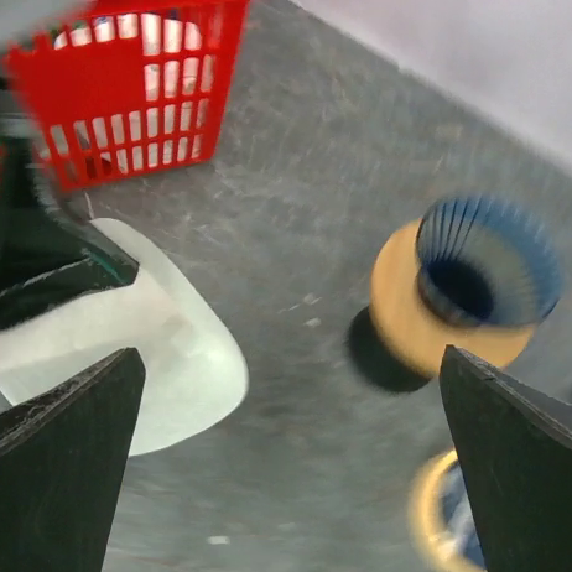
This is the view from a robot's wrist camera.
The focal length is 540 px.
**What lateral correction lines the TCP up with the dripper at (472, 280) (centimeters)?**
right: 13 cm

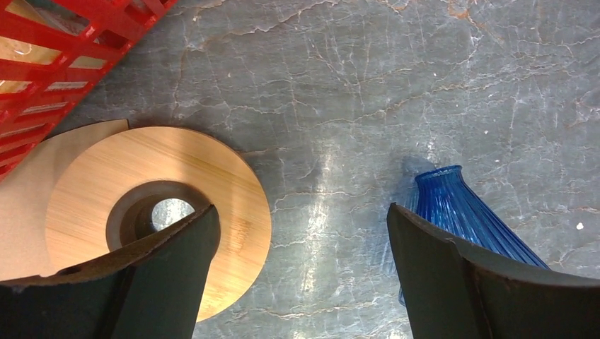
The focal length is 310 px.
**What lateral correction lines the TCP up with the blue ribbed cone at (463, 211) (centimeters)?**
right: 10 cm

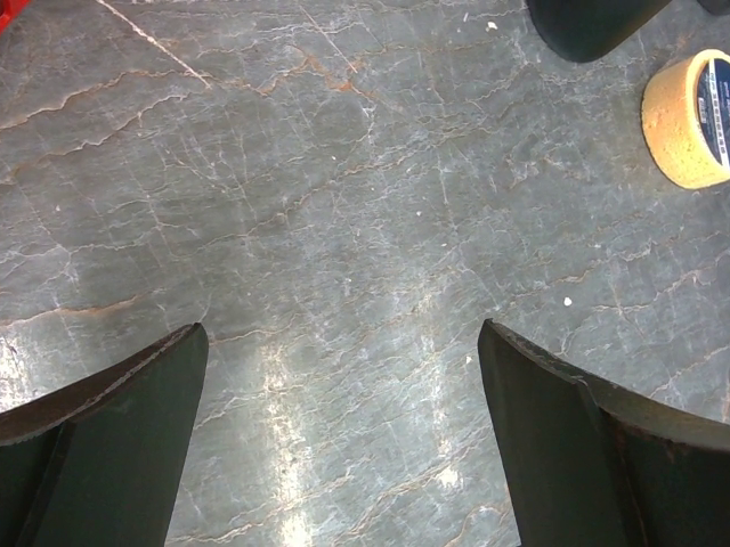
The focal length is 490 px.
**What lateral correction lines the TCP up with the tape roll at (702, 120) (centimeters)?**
right: 28 cm

